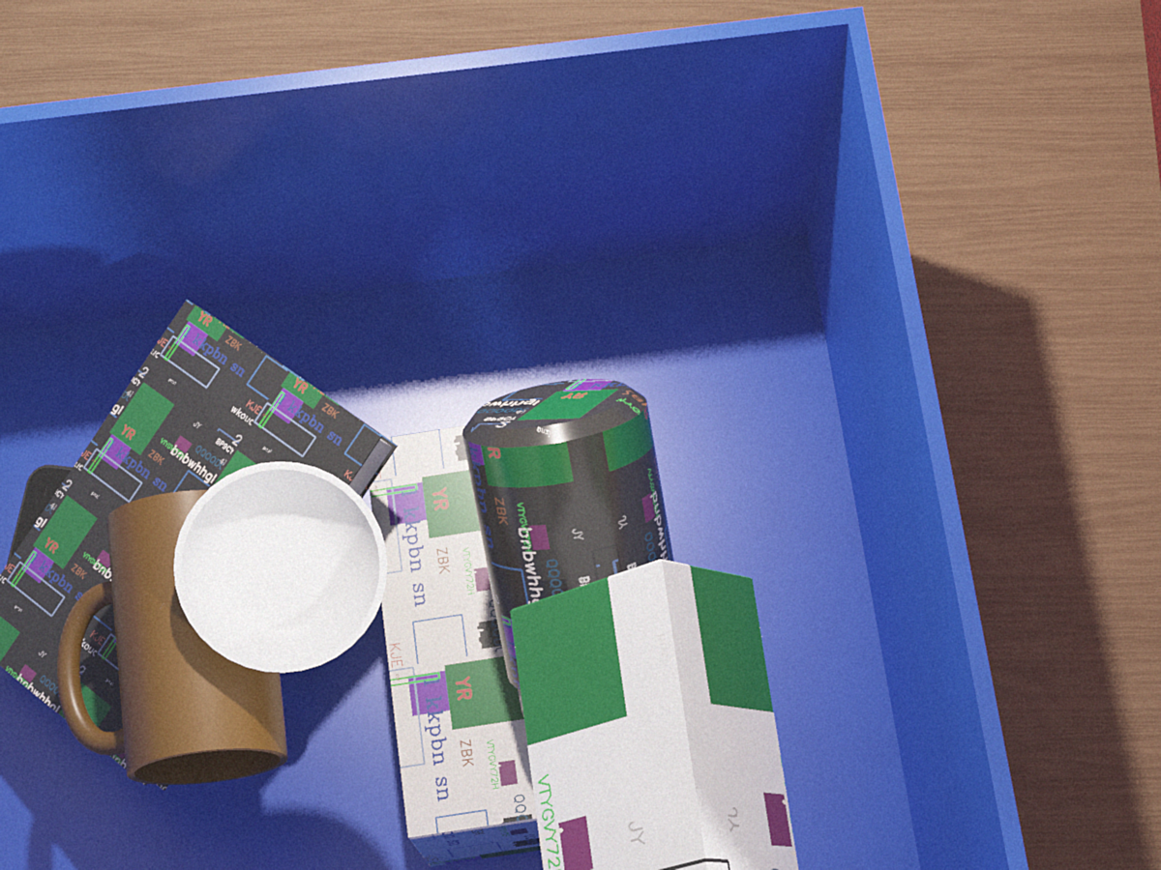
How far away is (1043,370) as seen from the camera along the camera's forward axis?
1.336 m

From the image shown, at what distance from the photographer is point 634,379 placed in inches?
52.37

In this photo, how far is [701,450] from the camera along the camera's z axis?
131.7 centimetres

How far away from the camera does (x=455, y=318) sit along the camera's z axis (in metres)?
1.341

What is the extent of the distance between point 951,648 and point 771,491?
0.761 ft

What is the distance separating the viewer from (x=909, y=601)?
1182mm

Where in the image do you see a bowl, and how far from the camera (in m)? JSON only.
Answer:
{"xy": [281, 566], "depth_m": 1.133}

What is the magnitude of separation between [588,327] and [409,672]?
221 millimetres

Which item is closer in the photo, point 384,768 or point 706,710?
point 706,710

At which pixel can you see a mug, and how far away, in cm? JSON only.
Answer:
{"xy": [167, 666], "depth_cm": 111.7}

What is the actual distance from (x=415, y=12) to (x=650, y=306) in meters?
0.206

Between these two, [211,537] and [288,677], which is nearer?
[211,537]

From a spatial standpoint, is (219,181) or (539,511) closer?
(539,511)

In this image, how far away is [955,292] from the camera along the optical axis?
1350 mm

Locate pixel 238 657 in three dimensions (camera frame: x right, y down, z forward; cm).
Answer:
(-14.0, 9.1, 110.6)

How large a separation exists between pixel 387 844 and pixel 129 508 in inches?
8.49

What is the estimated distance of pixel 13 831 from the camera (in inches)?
49.29

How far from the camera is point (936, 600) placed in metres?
1.116

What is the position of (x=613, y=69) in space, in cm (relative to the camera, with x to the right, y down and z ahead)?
(1.4, -15.7, 116.4)
